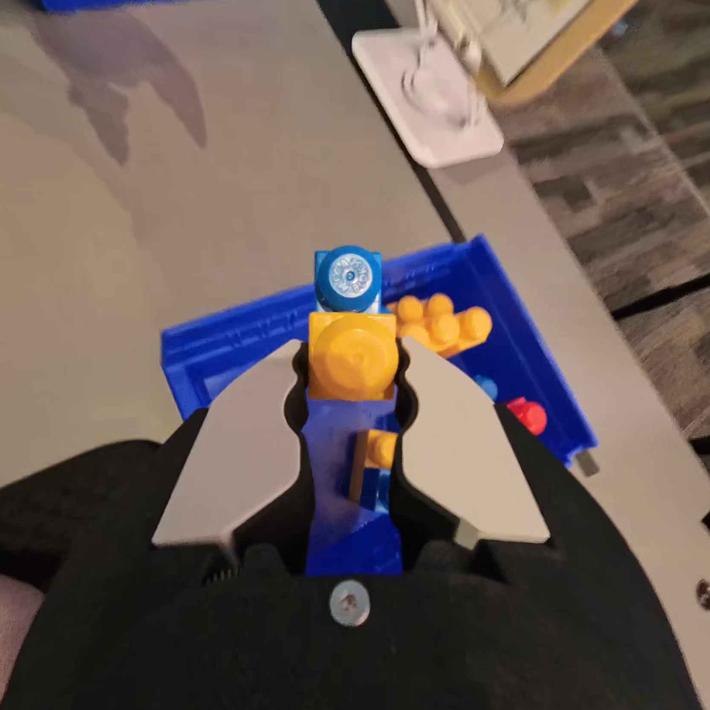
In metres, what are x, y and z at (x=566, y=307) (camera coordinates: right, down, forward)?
(0.285, -0.063, 0.465)

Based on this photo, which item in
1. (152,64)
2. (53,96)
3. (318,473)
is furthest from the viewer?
(152,64)

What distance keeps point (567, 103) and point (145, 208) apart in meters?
2.409

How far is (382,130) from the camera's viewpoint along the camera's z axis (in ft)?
1.523

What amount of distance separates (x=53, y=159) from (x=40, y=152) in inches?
0.50

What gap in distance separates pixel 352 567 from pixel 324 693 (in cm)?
24.7

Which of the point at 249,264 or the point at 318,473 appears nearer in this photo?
the point at 318,473

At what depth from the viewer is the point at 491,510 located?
66 millimetres

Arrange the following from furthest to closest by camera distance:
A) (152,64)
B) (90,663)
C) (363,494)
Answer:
1. (152,64)
2. (363,494)
3. (90,663)

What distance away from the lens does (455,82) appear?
523 mm

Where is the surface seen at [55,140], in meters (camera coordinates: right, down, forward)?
(-0.291, -0.208, 0.342)

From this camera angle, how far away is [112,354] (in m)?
0.303

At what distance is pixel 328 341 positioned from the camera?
10.4 cm

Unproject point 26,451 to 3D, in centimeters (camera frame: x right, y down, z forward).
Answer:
(-25.5, 7.6, 26.7)

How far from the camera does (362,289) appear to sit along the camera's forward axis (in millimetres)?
137

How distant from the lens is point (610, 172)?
1.827 meters

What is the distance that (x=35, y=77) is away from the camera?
35.5 cm

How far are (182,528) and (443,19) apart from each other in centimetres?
46.4

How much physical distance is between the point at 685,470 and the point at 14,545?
2.271 feet

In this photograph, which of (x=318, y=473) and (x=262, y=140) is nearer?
(x=318, y=473)

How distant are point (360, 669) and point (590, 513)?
51 mm

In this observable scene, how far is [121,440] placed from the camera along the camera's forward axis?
0.932 ft

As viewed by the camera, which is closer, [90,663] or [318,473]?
[90,663]
